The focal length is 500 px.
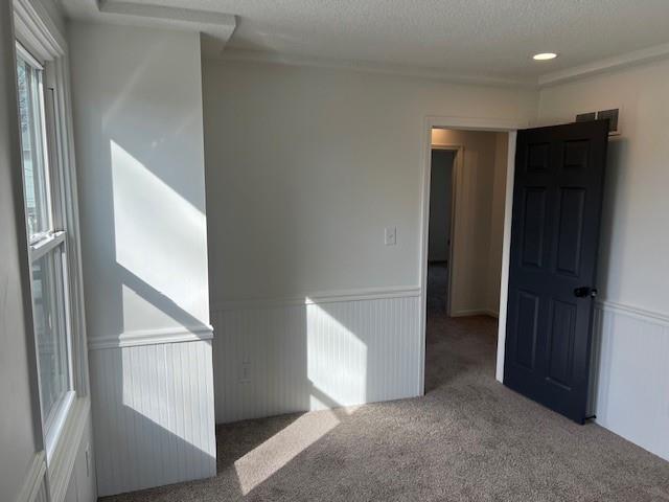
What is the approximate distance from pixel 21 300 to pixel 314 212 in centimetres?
204

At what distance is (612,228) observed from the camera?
311 cm

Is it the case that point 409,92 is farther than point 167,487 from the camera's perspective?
Yes

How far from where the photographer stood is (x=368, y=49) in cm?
282

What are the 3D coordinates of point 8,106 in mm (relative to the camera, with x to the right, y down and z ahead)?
(-854, -380, 1298)

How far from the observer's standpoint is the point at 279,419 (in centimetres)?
322

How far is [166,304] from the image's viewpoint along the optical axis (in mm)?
2447

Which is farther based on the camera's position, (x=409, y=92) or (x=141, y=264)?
(x=409, y=92)

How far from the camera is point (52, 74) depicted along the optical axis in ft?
6.60

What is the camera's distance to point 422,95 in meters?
3.36

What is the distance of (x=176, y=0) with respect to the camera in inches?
81.0

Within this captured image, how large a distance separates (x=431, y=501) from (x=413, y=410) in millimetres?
997

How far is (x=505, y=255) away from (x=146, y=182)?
8.76 ft

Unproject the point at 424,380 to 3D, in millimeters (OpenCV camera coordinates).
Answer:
(706, 1008, 3867)

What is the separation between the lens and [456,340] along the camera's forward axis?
193 inches

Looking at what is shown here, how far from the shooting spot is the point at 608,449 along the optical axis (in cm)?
292

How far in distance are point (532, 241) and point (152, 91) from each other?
103 inches

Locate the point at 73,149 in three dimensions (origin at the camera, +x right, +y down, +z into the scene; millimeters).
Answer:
(-1152, -450, 2188)

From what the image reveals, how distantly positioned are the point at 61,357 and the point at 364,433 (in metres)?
1.79

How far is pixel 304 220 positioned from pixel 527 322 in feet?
5.83
